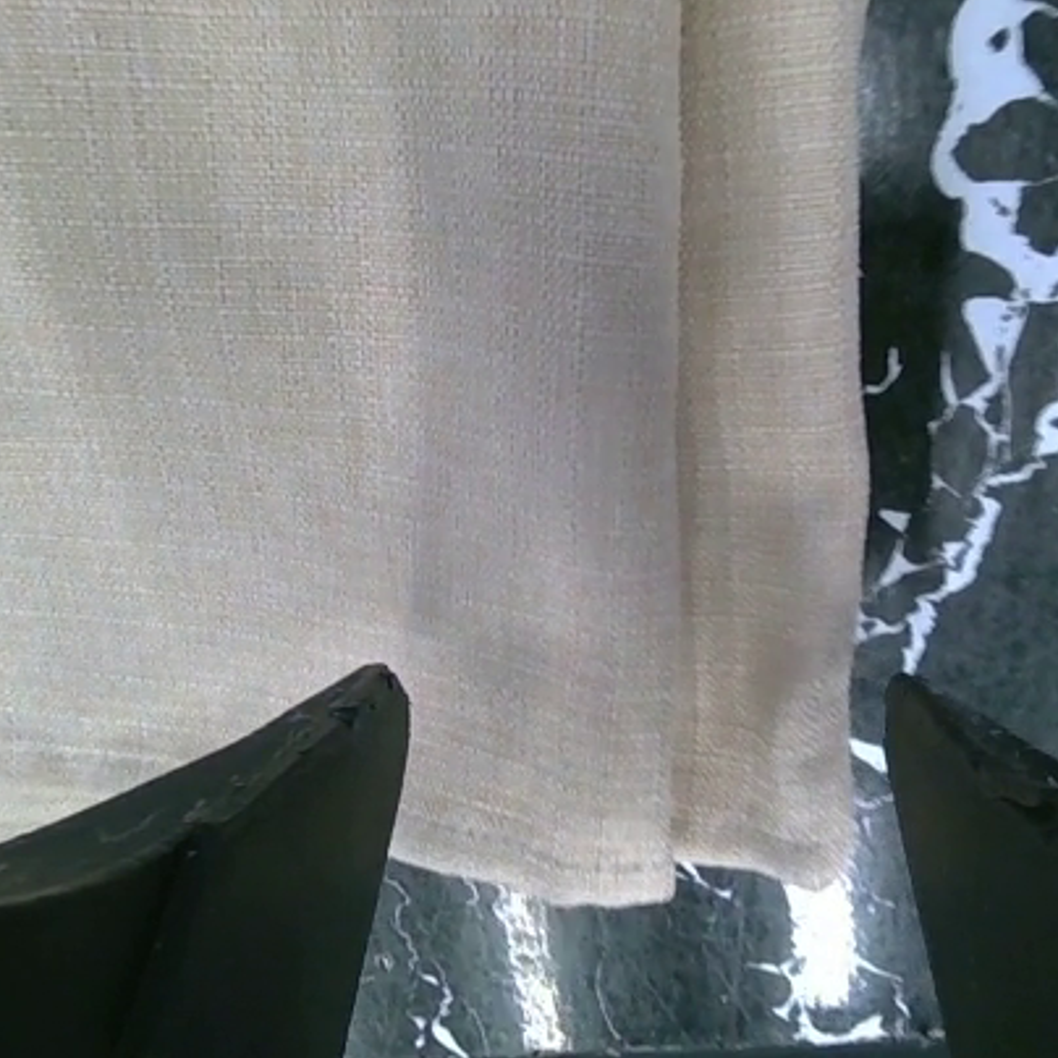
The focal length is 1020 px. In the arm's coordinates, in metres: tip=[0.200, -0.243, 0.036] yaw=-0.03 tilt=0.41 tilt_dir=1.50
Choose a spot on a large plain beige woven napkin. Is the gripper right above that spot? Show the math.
Large plain beige woven napkin: pixel (326, 305)
Where the gripper would land: (650, 636)
Error right in the picture: about -0.049 m
Error up in the picture: about 0.052 m
Picture right, in the arm's axes = (cos(yaw), sin(yaw)) = (cos(-0.03), sin(-0.03)) = (1.000, -0.030)
Picture up, in the arm's axes = (-sin(yaw), cos(yaw)) = (0.030, 1.000)
Move = error right * picture right + error up * picture up = -0.049 * (1.000, -0.030) + 0.052 * (0.030, 1.000) = (-0.047, 0.053) m
Goal = tip + move = (0.200, -0.243) + (-0.047, 0.053) = (0.153, -0.190) m
Distance to move = sqrt((-0.047)^2 + 0.053^2) = 0.071 m
Lined up (within 0.02 m)? 0.071 >= 0.02, so no
